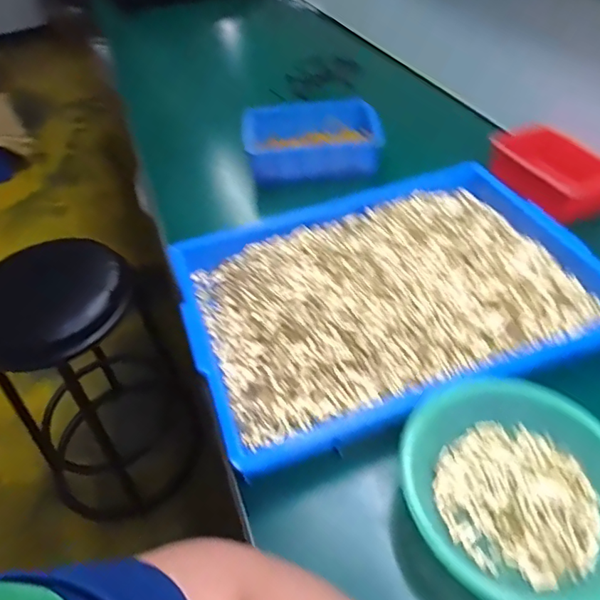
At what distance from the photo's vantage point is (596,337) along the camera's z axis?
19.24 inches

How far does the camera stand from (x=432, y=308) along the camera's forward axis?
0.51 meters

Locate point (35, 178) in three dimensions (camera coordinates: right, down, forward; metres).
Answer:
(-1.292, -0.592, 2.323)

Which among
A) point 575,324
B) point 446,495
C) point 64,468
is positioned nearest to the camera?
point 446,495

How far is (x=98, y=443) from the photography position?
144.4 centimetres

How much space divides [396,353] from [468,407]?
0.08 meters

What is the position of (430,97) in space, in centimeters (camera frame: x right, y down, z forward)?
(26.9, -41.8, 100.7)

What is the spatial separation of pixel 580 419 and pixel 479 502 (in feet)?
0.33

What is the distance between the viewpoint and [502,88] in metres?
1.81

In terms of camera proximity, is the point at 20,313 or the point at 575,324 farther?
the point at 20,313

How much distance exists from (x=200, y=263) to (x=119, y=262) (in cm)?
43.9

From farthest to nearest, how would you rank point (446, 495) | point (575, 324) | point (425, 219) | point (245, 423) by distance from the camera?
point (425, 219) > point (575, 324) > point (245, 423) > point (446, 495)

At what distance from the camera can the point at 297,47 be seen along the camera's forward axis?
4.838 ft

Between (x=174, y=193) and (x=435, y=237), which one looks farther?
(x=174, y=193)

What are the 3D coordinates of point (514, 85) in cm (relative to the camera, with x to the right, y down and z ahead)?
(78.5, -78.8, 179.3)

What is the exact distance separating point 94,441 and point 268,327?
3.739ft

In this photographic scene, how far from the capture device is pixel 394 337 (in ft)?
1.60

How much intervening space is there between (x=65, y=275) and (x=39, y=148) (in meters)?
1.83

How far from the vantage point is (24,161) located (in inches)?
93.19

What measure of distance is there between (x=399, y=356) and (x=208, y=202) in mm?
1333

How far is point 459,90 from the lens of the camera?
183.5 centimetres

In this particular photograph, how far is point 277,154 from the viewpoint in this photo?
0.72 meters

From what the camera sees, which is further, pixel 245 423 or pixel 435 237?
pixel 435 237
